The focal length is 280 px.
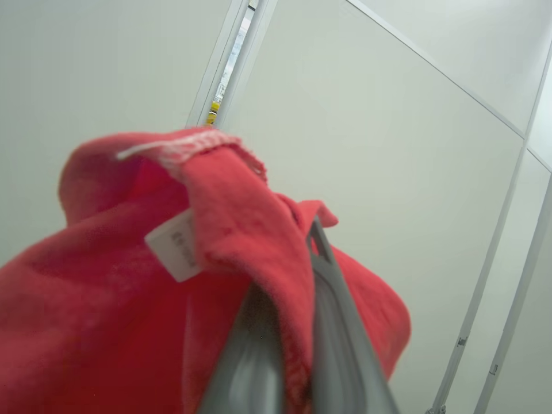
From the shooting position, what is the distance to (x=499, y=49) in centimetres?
77.4

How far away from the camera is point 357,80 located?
2.085ft

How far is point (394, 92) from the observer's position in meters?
0.68

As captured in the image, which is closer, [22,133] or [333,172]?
[22,133]

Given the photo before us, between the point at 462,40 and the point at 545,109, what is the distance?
46.2cm

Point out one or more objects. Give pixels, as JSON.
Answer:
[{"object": "lifted garment", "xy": [106, 315]}, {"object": "white label", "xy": [175, 244]}]

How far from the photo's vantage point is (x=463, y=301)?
913 mm

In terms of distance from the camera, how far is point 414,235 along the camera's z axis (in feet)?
2.63

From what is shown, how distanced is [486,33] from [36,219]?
1163 millimetres

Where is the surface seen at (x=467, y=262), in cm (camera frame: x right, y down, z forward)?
(65.2, 19.1, 90.3)

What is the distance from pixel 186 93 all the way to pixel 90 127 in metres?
0.17

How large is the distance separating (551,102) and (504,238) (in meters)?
0.51

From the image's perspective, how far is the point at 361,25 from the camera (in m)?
0.61

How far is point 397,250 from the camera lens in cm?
78.9

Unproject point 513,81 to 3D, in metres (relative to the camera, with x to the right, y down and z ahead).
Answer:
(0.769, -0.407, 0.823)

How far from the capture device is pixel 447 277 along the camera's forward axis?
0.89m

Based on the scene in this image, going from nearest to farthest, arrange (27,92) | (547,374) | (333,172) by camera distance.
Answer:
1. (27,92)
2. (333,172)
3. (547,374)

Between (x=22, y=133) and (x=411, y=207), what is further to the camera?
(x=411, y=207)
